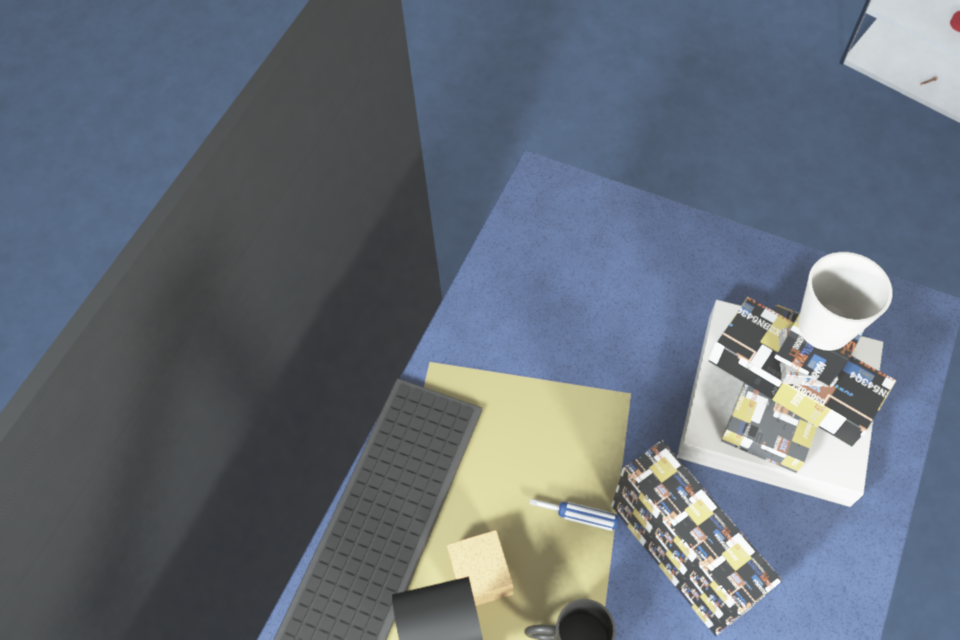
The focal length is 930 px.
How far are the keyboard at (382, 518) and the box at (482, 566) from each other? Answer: 15.6 cm.
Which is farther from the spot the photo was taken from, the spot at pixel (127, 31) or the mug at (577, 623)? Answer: The spot at pixel (127, 31).
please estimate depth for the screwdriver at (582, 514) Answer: 120.5 cm.
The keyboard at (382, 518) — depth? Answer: 121.8 cm.
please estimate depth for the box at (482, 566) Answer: 114.5 cm.
